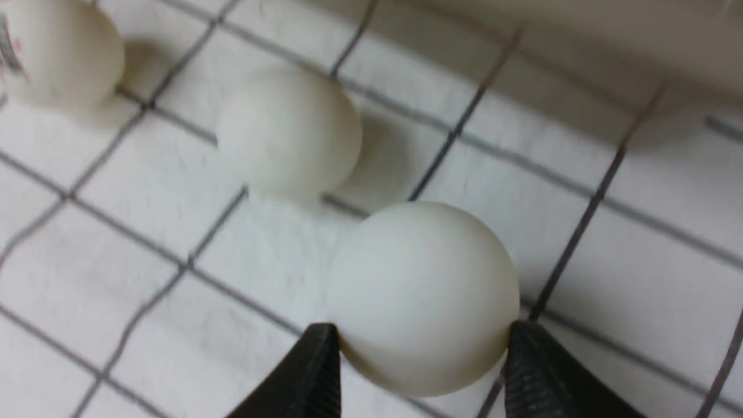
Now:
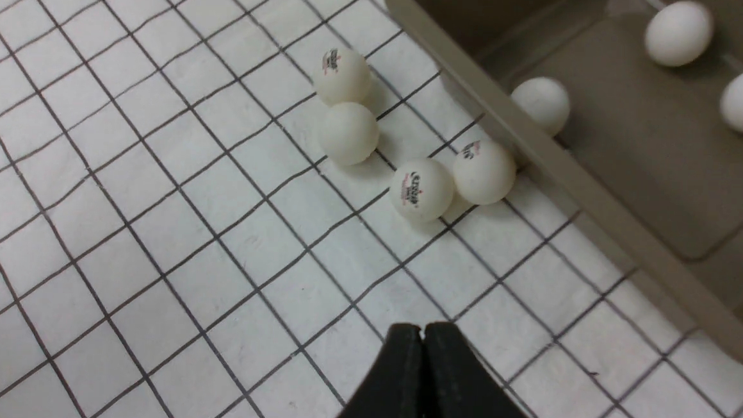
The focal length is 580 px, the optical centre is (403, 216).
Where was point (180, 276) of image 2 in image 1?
out of view
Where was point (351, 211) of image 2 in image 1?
out of view
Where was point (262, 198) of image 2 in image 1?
out of view
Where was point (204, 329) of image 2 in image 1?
out of view
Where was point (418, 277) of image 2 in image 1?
[104, 213]
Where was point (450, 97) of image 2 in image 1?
out of view
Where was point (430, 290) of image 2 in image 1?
[131, 228]
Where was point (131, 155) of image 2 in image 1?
out of view
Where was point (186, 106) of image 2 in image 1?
out of view
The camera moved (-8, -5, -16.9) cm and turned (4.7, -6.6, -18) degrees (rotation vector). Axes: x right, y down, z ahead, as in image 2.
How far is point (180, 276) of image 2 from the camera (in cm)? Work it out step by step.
Same point in image 1: out of view, so can't triangulate
Depth by eye ≈ 37.2 cm
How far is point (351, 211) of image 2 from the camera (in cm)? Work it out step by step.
Same point in image 1: out of view, so can't triangulate
Depth by eye ≈ 38.4 cm
